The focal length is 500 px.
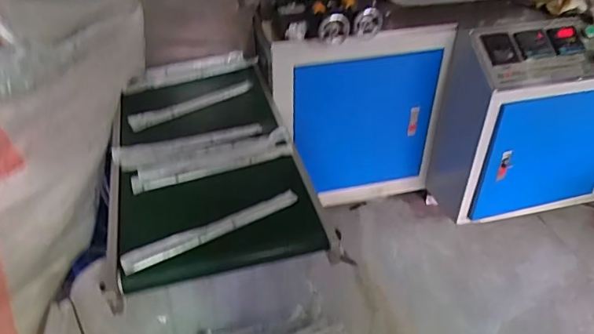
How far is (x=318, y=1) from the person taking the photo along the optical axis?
1068mm

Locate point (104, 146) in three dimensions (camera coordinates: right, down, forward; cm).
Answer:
(-35.0, -3.8, 91.5)

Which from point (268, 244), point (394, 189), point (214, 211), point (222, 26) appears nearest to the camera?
point (268, 244)

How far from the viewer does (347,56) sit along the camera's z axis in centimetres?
107.7

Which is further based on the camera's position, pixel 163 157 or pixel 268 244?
pixel 163 157

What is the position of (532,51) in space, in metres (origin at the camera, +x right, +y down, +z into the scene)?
(0.513, -0.252, 1.094)

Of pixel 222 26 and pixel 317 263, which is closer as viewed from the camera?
pixel 317 263

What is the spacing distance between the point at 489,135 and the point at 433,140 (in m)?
0.220

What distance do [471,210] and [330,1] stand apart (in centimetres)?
60.4

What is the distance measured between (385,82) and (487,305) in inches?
23.74

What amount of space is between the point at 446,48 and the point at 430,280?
0.591 metres

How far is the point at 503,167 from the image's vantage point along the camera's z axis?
1.167m

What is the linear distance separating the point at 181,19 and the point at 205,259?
0.627 m

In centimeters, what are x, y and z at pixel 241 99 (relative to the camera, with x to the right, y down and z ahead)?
(-12.3, -15.2, 112.0)

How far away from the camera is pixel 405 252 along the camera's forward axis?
53.66 inches

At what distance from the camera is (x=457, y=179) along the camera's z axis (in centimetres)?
141.4

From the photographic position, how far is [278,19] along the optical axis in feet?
3.291

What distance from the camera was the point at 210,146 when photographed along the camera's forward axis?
0.972 metres

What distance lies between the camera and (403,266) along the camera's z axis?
1333 mm

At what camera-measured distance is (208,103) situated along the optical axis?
3.598 ft

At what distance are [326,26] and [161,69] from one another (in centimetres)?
39.4

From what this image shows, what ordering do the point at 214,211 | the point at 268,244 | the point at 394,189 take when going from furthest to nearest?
the point at 394,189, the point at 214,211, the point at 268,244

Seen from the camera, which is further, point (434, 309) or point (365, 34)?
point (434, 309)
